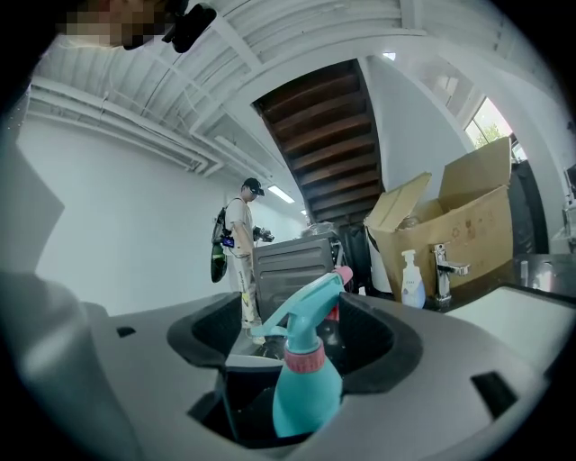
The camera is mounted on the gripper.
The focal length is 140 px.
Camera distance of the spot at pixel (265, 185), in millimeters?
2798 millimeters
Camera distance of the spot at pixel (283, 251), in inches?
30.1 inches
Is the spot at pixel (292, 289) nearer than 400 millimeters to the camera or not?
no
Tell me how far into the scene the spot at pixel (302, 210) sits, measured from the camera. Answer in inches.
189.5 inches
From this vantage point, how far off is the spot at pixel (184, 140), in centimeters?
123.8 centimeters
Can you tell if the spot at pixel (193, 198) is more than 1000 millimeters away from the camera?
yes
